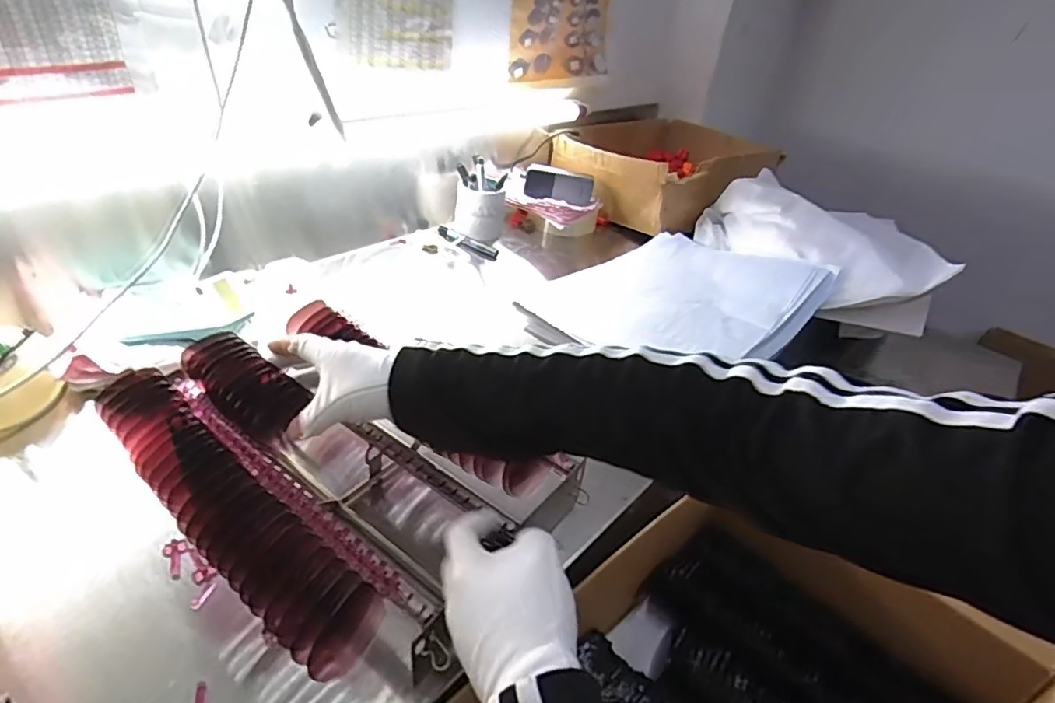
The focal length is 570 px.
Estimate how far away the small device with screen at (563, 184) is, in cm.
108.5
